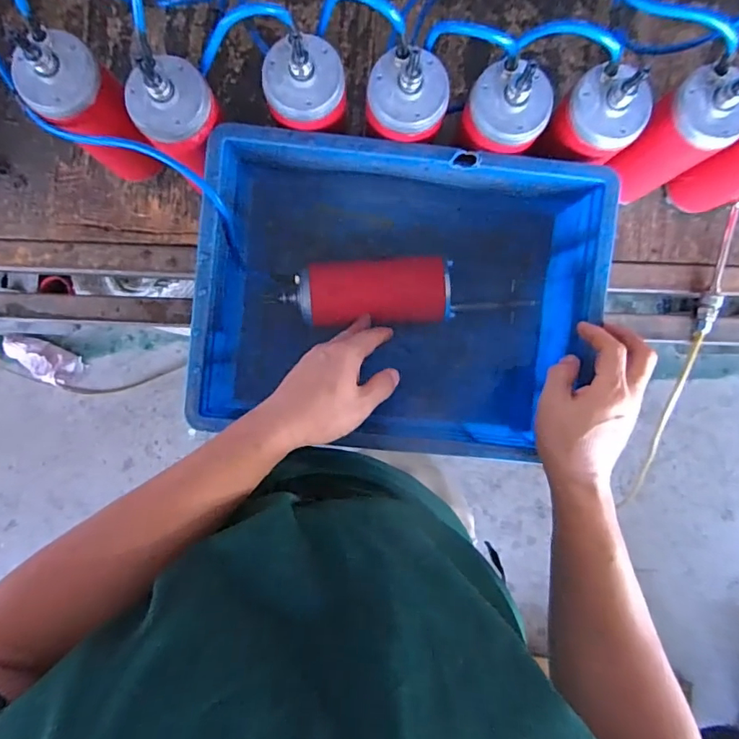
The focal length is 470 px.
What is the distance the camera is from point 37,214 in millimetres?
588

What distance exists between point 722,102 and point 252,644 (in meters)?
0.571

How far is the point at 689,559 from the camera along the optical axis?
1.398 m

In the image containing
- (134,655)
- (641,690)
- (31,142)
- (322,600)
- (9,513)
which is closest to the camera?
(134,655)

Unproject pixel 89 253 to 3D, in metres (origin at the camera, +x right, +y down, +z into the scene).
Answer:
(-0.348, -0.144, 0.589)

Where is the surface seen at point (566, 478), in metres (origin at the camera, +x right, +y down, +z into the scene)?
(0.172, 0.095, 0.412)

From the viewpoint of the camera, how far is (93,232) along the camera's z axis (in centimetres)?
58.9

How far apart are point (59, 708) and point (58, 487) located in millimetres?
1449

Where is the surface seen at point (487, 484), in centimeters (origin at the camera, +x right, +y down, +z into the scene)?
(34.9, 34.1, 140.0)

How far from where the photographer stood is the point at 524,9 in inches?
23.39

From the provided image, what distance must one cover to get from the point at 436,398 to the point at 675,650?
1.410 meters

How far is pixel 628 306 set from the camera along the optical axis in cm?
137.9

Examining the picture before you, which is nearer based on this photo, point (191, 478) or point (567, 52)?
point (191, 478)

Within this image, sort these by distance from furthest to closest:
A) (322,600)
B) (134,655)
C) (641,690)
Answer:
(641,690) > (322,600) > (134,655)

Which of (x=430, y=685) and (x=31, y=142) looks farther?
(x=31, y=142)

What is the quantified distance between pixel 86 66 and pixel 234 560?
44.7 centimetres

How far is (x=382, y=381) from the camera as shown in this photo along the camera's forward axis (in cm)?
44.3

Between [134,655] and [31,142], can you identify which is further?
[31,142]

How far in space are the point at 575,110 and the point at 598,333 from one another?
206mm

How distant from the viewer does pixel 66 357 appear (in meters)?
1.336

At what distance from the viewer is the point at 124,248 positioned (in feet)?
1.961

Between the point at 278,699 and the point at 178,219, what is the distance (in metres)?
0.555

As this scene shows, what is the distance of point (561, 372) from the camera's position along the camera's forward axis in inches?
17.30
